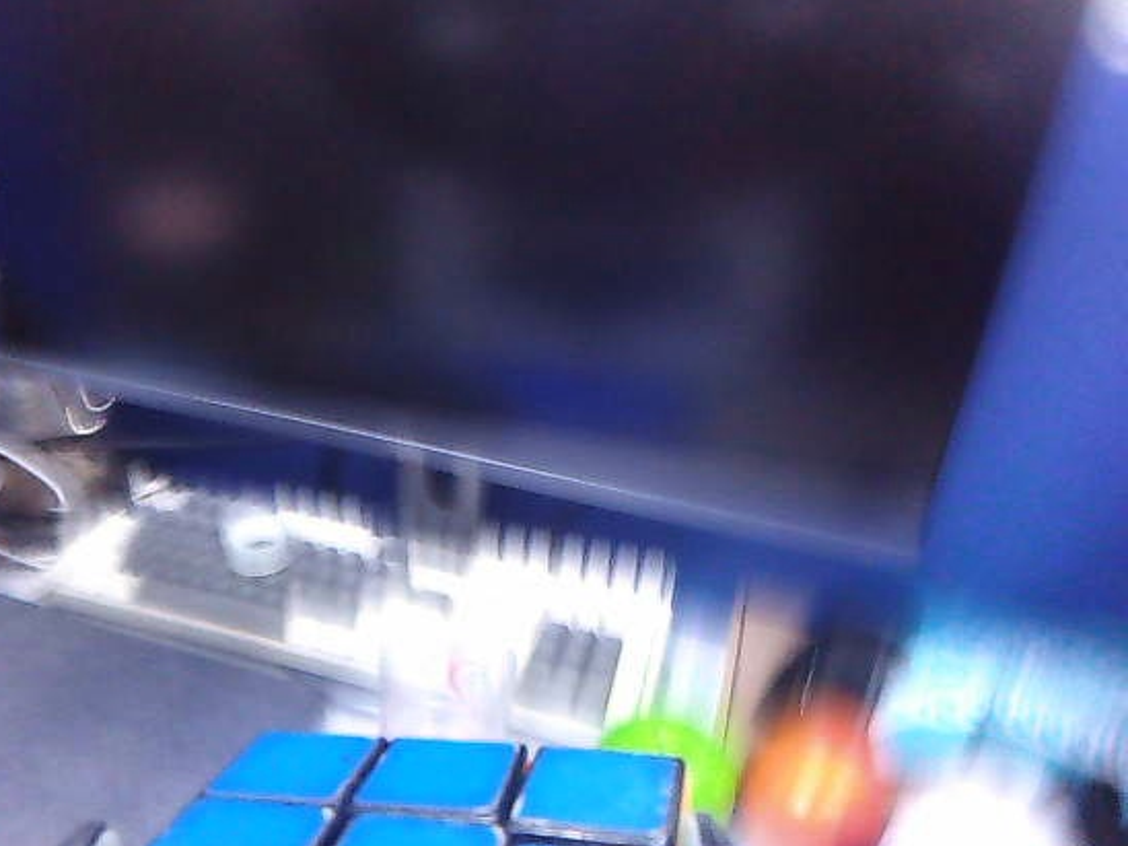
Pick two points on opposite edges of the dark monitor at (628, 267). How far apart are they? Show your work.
True size: about 59.7 cm
Edges: (1, 267), (1001, 267)
Apparent size = 1001 - 1 = 1000 px
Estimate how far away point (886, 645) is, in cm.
59.5
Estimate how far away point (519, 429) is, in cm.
56.3
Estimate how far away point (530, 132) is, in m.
0.492
